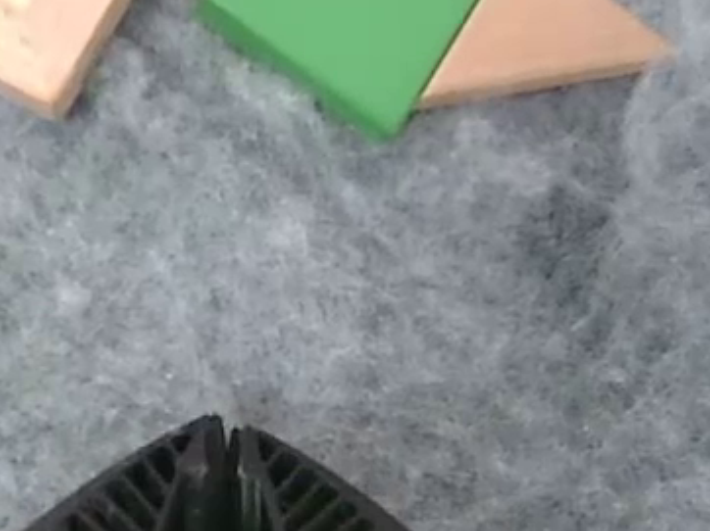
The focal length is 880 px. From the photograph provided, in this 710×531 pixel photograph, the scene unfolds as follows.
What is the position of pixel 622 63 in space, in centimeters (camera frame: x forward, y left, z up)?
(15.0, -4.3, 3.3)

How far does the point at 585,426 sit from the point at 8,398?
9.1 centimetres

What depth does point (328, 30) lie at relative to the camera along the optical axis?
0.134 meters

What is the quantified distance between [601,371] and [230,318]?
6.2cm

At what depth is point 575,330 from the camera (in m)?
0.149

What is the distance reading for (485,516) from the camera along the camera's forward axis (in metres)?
0.142

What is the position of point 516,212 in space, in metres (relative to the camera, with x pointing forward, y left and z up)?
(0.148, -0.026, 0.009)

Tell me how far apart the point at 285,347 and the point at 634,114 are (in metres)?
0.072

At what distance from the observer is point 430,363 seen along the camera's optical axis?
14.2 cm

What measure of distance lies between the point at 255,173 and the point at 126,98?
0.023 metres

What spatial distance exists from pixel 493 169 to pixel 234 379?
5.5 centimetres

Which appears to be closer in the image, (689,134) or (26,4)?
(26,4)

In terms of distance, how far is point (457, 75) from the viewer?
139mm

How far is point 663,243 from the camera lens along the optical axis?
0.506 feet

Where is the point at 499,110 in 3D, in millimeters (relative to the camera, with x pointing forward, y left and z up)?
(149, -24, 25)

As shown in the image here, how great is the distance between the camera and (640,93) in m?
0.156

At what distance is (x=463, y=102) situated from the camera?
14.8cm

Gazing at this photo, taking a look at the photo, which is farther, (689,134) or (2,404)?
(689,134)

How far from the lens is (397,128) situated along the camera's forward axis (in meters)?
0.136

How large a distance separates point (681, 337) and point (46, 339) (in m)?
0.104
